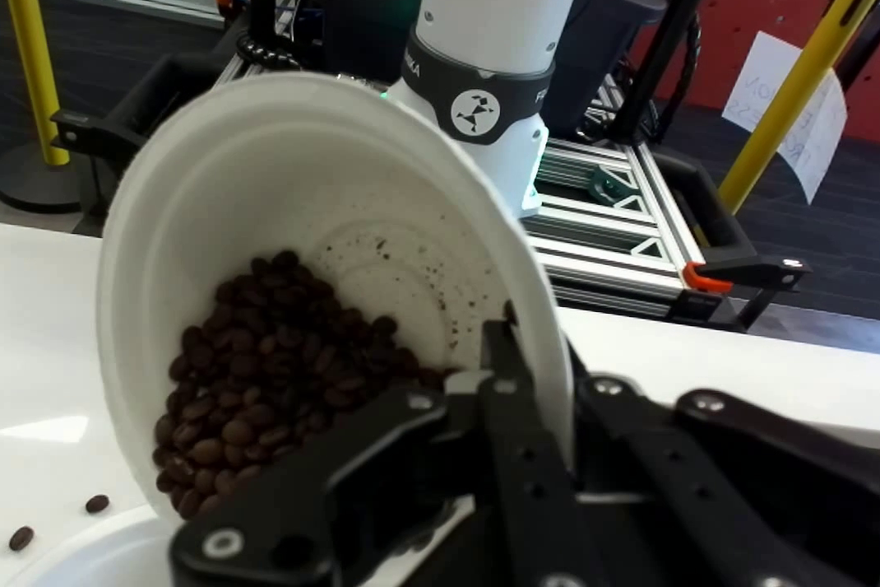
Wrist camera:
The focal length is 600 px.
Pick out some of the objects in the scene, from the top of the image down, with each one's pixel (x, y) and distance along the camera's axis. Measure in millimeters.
white paper sheet: [809, 147], 1268 mm
brown coffee bean: [242, 365], 201 mm
brown coffee bean: [180, 368], 205 mm
brown coffee bean: [164, 427], 198 mm
brown coffee bean: [186, 434], 193 mm
brown coffee bean: [178, 467], 190 mm
brown coffee bean: [20, 538], 275 mm

